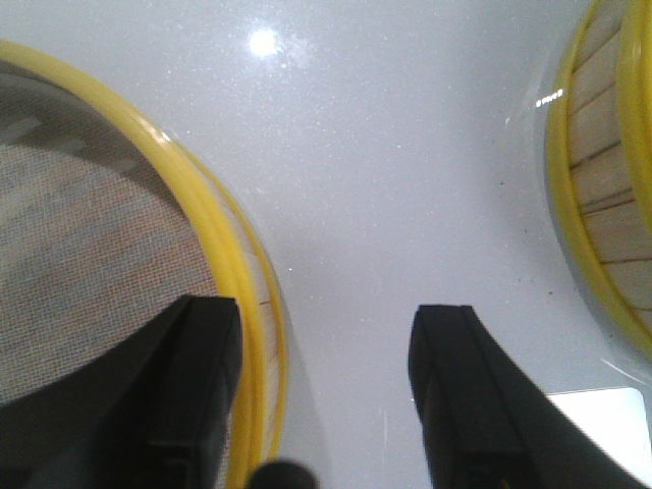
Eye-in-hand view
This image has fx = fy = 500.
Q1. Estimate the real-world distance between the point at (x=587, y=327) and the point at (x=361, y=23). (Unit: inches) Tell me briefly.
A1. roughly 6 in

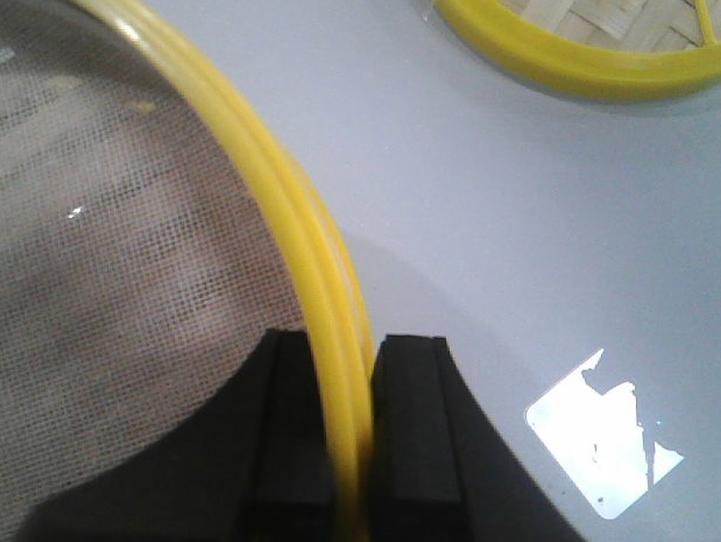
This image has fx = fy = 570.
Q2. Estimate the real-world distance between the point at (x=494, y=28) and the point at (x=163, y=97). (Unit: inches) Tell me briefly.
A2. roughly 7 in

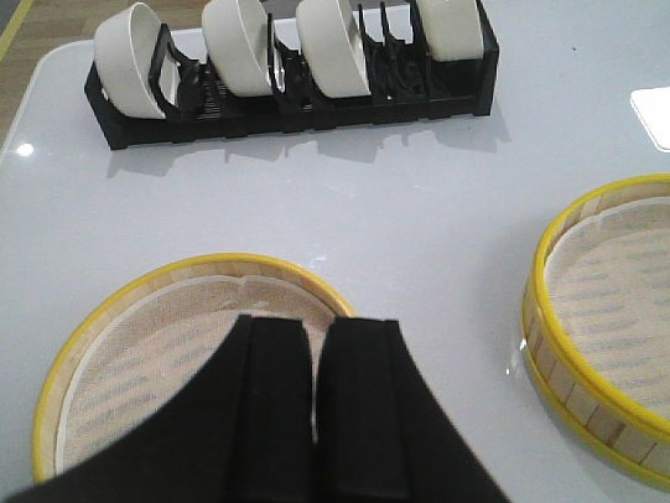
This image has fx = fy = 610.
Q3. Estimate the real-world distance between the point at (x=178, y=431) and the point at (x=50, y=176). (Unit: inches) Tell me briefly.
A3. roughly 24 in

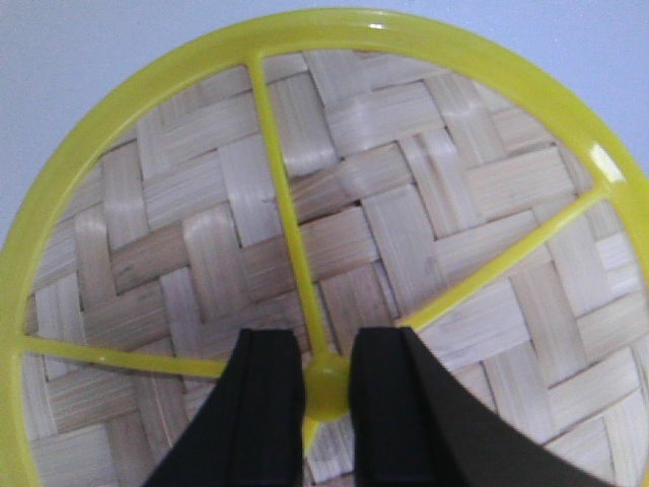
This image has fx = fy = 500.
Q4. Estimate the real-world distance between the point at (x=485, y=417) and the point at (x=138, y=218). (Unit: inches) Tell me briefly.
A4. roughly 4 in

